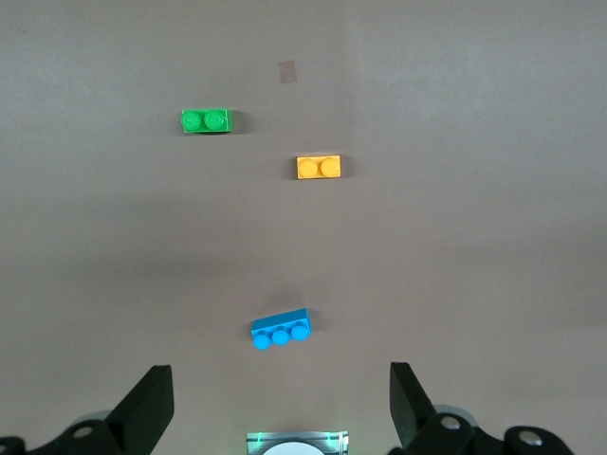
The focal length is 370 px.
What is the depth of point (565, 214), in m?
0.598
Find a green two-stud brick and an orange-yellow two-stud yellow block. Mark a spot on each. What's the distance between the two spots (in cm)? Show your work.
Green two-stud brick: pixel (196, 120), depth: about 50.1 cm
Orange-yellow two-stud yellow block: pixel (310, 166), depth: about 52.7 cm
Gap across the image: about 16.6 cm
Depth gap = 52.7 - 50.1 = 2.6 cm
Total distance = sqrt(gap across the image^2 + depth gap^2) = sqrt(16.6^2 + 2.6^2) = 16.8 cm
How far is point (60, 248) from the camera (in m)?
0.595
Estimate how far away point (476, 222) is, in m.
0.599
